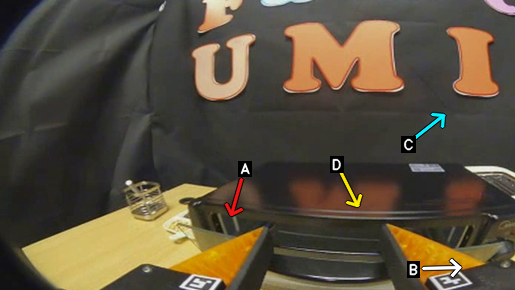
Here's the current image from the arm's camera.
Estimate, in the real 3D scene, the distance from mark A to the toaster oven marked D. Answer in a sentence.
Taking depth into account, mark A and the toaster oven marked D are 13 cm apart.
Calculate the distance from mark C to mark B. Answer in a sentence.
Between mark C and mark B, the distance is 65 cm.
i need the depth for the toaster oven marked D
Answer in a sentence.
Looking through the camera, the toaster oven marked D is about 22 cm away.
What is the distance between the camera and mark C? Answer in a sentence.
From the lens, mark C is about 53 cm away.
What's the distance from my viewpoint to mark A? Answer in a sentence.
Mark A lies at roughly 24 cm from the camera.
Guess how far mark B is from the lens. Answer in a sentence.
The camera is separated from mark B by 7 cm.
